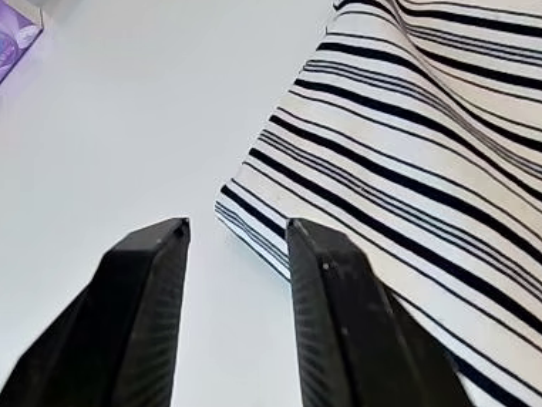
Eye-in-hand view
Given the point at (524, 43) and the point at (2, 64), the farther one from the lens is the point at (2, 64).
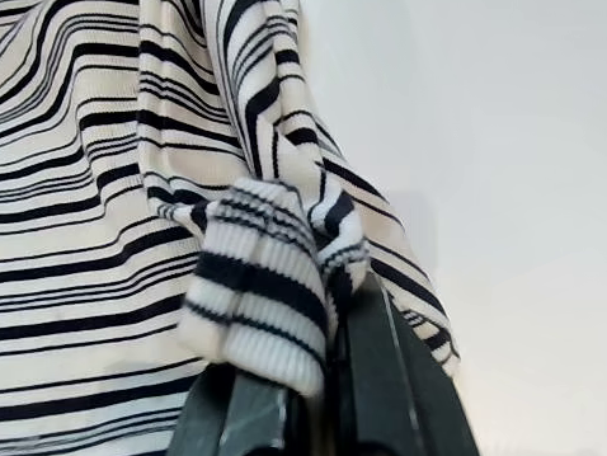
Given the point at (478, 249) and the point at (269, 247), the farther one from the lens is the point at (478, 249).
